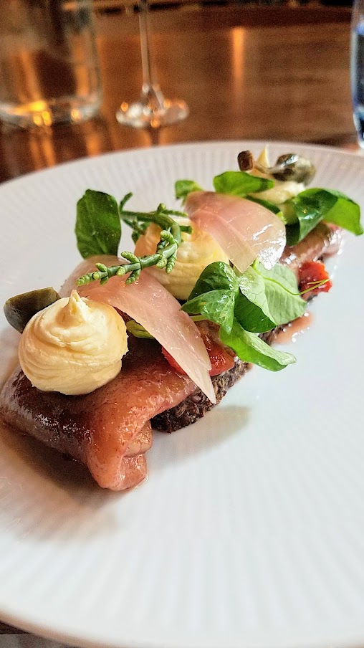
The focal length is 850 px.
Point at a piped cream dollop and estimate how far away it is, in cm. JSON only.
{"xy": [73, 346], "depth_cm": 22.8}
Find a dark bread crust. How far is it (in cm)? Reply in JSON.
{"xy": [200, 399], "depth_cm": 25.9}
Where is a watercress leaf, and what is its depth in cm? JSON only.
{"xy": [254, 349], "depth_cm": 25.3}
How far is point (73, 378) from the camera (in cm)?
23.2
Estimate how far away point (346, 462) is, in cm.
24.3
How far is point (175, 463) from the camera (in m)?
0.25
